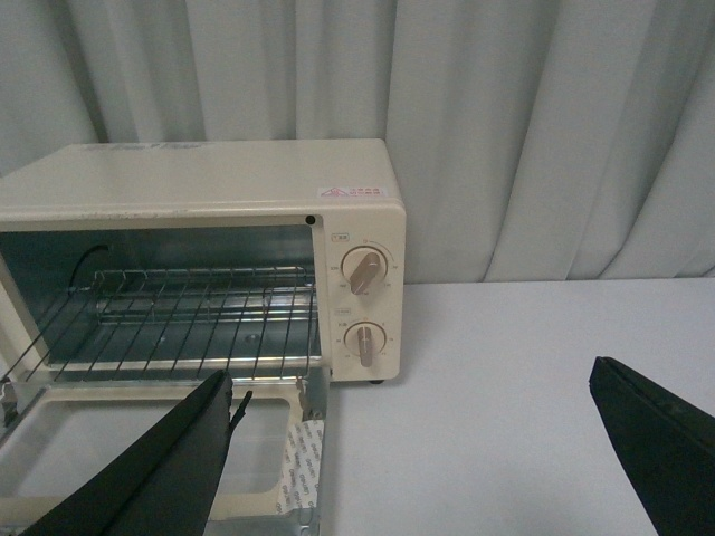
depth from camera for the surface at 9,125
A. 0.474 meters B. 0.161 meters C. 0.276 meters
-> A
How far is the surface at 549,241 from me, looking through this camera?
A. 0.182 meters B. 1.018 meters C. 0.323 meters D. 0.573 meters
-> D
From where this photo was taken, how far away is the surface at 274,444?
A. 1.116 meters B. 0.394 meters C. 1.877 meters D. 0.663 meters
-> B
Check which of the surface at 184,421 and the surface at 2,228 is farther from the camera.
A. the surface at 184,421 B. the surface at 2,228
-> B
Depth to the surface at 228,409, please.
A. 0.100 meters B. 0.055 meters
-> A
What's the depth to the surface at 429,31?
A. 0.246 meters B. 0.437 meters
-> B
